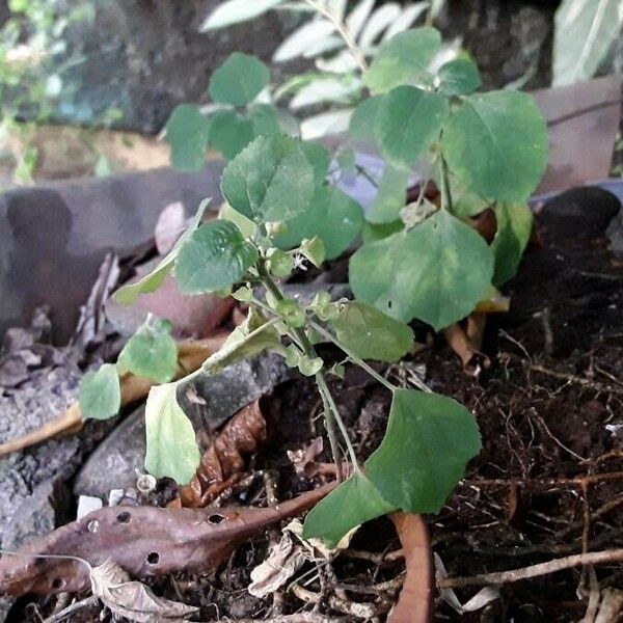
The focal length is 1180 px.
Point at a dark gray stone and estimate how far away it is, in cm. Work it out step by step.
Position in the image: (194, 404)
Endpoints: (74, 487), (281, 358)
Size in pixels = √((281 − 74)² + (487 − 358)²) = 244 px
Actual size ≈ 10.5 cm
Distance = focal length × actual size ÷ size in pixels = 1180 × 10.5 ÷ 244 = 50.8 cm
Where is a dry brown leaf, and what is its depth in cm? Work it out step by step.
Position in the image: (225, 457)
Endpoints: (190, 506), (259, 400)
Size in pixels = √((259 − 190)² + (506 − 400)²) = 126 px
Actual size ≈ 5.3 cm
Distance = focal length × actual size ÷ size in pixels = 1180 × 5.3 ÷ 126 = 49.6 cm
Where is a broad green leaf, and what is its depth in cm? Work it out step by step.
Position in the image: (425, 271)
Endpoints: (350, 281), (492, 262)
Size in pixels = √((492 − 350)² + (281 − 262)²) = 143 px
Actual size ≈ 6.0 cm
Distance = focal length × actual size ÷ size in pixels = 1180 × 6.0 ÷ 143 = 49.5 cm
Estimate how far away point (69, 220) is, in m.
0.627
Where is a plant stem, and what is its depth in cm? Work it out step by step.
Position in the image: (320, 381)
Endpoints: (260, 261), (355, 468)
Size in pixels = √((355 − 260)² + (468 − 261)²) = 228 px
Actual size ≈ 8.2 cm
Distance = focal length × actual size ÷ size in pixels = 1180 × 8.2 ÷ 228 = 42.4 cm
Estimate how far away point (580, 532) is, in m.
0.437
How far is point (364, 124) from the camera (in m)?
0.549
